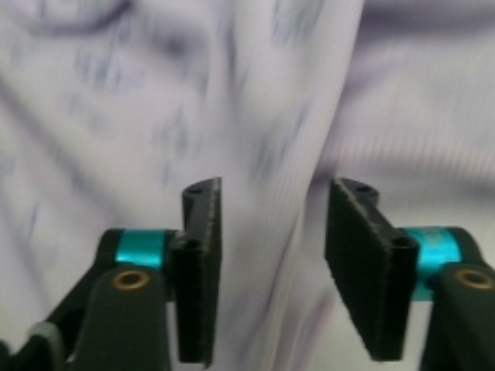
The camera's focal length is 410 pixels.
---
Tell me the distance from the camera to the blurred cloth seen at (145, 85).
Roughly 17.8 cm.
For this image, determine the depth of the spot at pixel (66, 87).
Roughly 18.3 cm.
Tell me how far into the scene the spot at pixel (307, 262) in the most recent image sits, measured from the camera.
Roughly 13.6 cm.
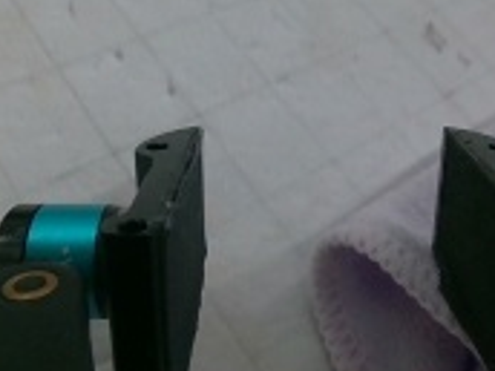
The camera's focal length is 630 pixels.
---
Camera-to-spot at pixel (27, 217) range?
Roughly 7.9 cm.
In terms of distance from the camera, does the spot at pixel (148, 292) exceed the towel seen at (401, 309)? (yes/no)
No.
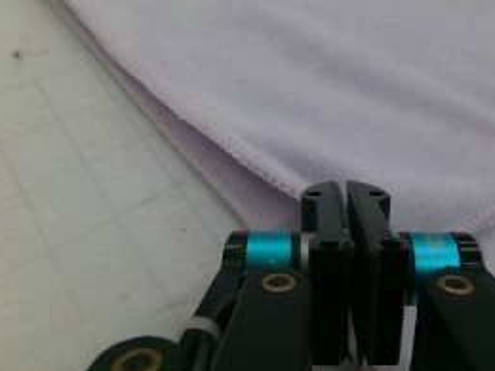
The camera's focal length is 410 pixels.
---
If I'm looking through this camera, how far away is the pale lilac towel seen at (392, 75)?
Roughly 16.6 cm.
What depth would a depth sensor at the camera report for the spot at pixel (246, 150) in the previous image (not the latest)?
Roughly 13.2 cm.
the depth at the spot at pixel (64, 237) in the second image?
Roughly 7.7 cm.
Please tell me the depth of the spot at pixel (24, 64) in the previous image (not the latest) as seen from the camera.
Roughly 13.0 cm.
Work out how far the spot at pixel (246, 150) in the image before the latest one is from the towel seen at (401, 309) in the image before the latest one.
Roughly 4.9 cm.
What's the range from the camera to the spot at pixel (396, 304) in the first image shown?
Roughly 7.4 cm.
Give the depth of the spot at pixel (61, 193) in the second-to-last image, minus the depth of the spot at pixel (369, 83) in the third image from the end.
-5.4 cm.
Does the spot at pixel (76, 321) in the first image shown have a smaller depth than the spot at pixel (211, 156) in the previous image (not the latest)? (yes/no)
Yes.
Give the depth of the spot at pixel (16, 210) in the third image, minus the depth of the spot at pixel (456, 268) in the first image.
6.0 cm.
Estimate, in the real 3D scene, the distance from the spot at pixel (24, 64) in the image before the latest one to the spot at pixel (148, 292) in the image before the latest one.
Roughly 7.7 cm.
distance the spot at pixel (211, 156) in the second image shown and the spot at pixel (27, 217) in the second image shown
Roughly 5.5 cm.
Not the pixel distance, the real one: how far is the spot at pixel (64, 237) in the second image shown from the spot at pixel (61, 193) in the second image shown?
Roughly 4.2 cm.
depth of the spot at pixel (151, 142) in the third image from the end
Roughly 16.9 cm.
